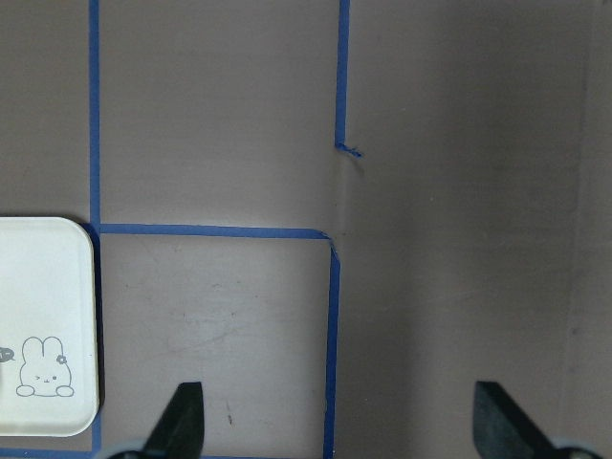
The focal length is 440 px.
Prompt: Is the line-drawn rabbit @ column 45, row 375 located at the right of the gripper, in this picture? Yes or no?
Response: no

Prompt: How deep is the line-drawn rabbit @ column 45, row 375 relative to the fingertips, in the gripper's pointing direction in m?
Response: 0.277

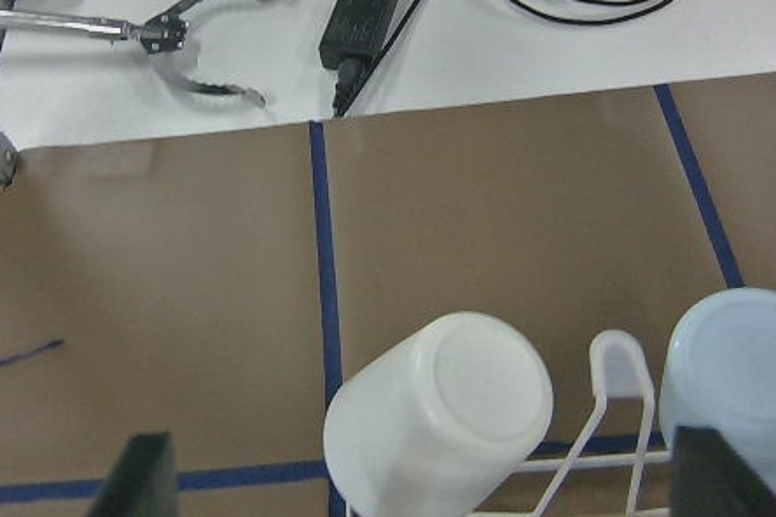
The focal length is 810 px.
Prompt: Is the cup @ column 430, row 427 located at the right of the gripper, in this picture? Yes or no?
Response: yes

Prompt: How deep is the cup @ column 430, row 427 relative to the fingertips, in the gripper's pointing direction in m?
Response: 0.120

